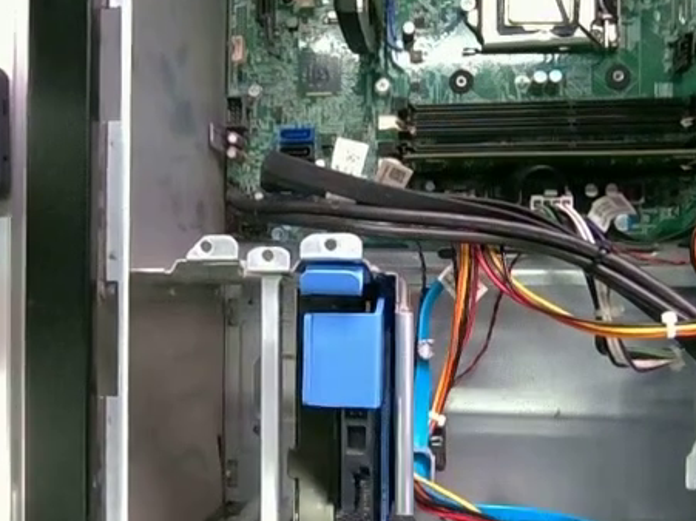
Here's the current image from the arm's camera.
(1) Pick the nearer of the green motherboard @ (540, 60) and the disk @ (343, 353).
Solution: the disk
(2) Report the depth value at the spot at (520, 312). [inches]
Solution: 12.4 in
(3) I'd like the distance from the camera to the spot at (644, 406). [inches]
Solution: 11.9 in
